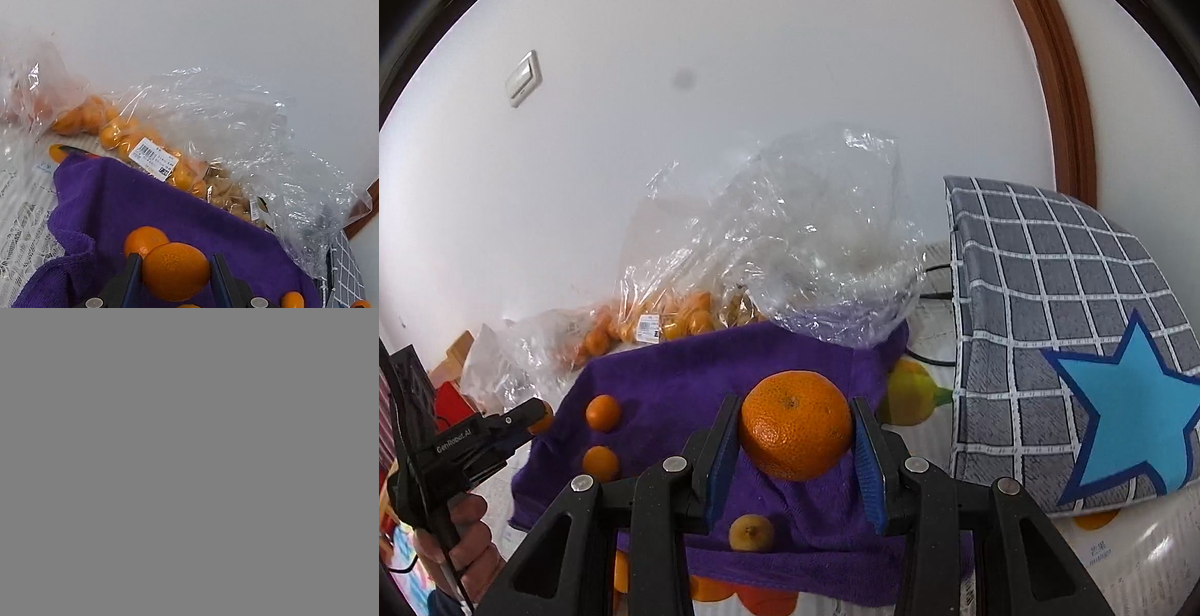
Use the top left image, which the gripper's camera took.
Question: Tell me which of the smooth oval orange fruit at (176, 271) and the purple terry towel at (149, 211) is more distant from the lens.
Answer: I'd go with the purple terry towel.

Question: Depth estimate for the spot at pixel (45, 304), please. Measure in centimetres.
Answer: Around 8cm.

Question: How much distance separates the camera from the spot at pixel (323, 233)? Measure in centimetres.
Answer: Maybe 33cm.

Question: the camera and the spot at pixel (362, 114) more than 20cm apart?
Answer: Yes.

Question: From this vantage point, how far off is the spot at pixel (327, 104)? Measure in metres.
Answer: Looks like 0.43m.

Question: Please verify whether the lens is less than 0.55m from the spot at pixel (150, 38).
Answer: Yes.

